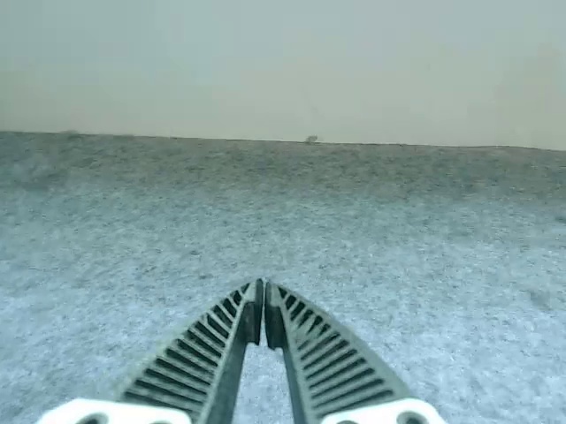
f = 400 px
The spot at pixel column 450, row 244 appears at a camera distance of 0.311 m.
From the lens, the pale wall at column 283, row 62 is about 0.394 m away.
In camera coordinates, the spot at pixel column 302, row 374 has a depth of 0.088 m.
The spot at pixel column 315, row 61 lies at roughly 0.393 m from the camera.
